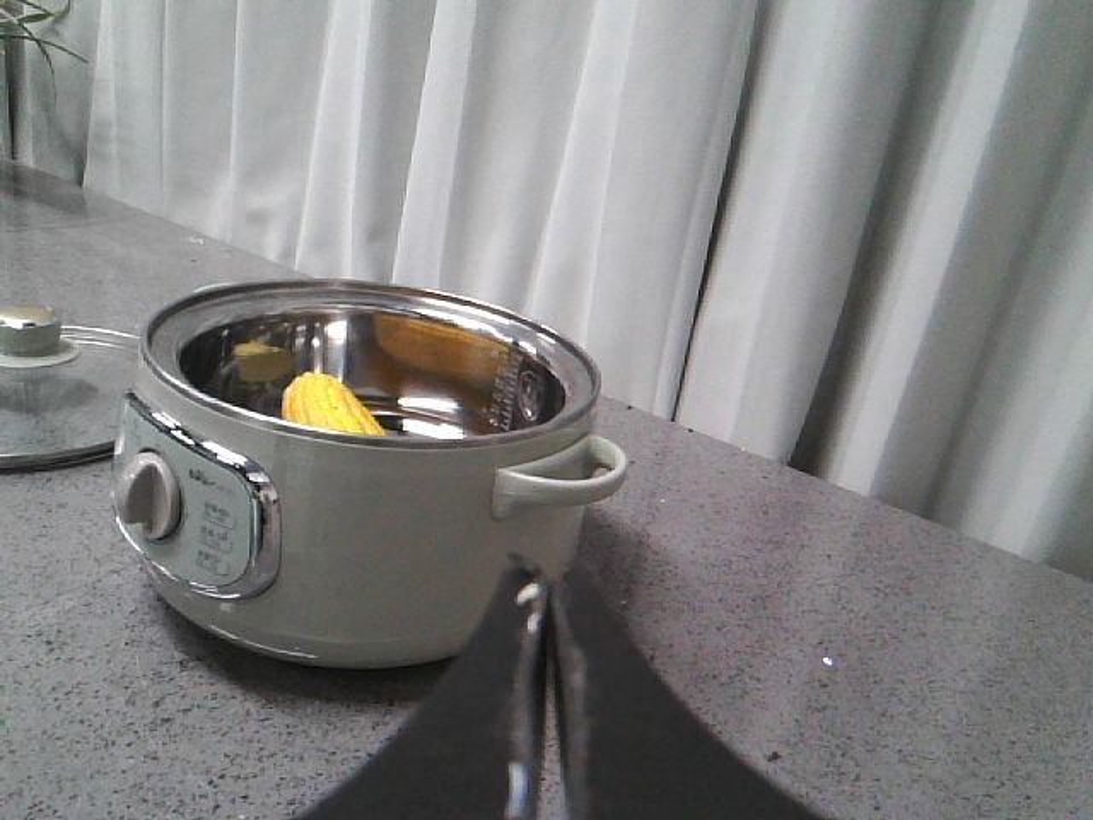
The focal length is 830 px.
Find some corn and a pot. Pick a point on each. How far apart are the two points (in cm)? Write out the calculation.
Corn: at (316, 400), depth ≈ 45.9 cm
Pot: at (328, 547), depth ≈ 35.9 cm
Difference across the image ≈ 7.0 cm
Depth difference = 45.9 - 35.9 = 10.0 cm
Straight-line distance = sqrt(difference across the image^2 + depth difference^2) = sqrt(7.0^2 + 10.0^2) = 12.2 cm
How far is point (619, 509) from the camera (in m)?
0.612
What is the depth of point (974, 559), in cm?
63.9
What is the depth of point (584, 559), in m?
0.544
